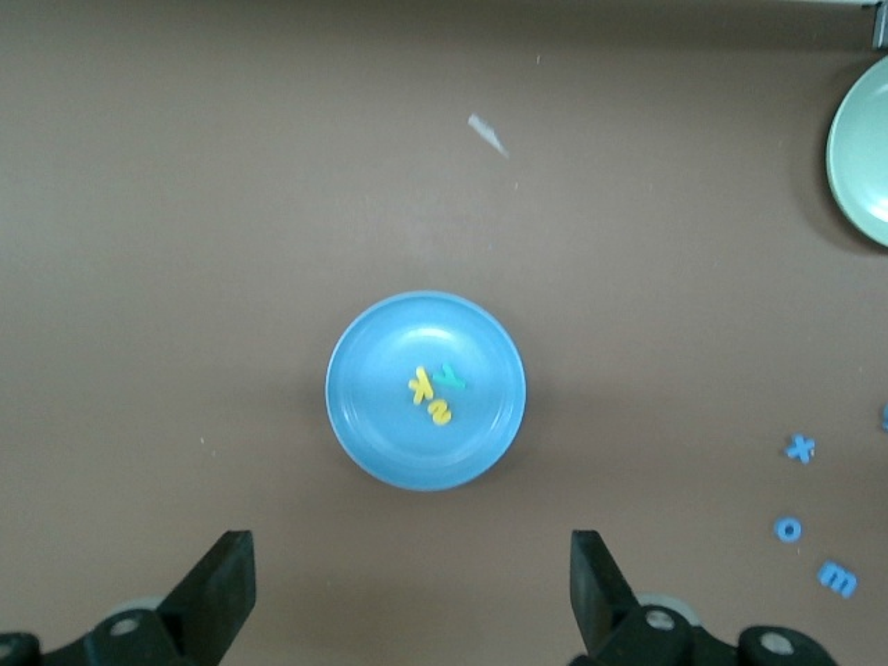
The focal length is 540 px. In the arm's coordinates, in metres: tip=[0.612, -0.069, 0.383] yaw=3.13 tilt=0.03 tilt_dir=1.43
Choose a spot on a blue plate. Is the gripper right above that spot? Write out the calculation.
Blue plate: pixel (375, 432)
Spot straight below the gripper: (439, 357)
Offset right in the picture ≈ -0.067 m
Offset up in the picture ≈ -0.076 m
Picture right, in the arm's axes = (cos(yaw), sin(yaw)) = (cos(3.13), sin(3.13)) = (-1.000, 0.012)
Picture up, in the arm's axes = (-sin(yaw), cos(yaw)) = (-0.012, -1.000)
Move = offset right × picture right + offset up × picture up = -0.067 × (-1.000, 0.012) + (-0.076) × (-0.012, -1.000) = (0.068, 0.075) m
Target = tip + move = (0.612, -0.069) + (0.068, 0.075) = (0.680, 0.006) m
Distance to move = √(0.068² + 0.075²) = 0.101 m
Lined up (within 0.02 m)? 0.101 ≥ 0.02, so no
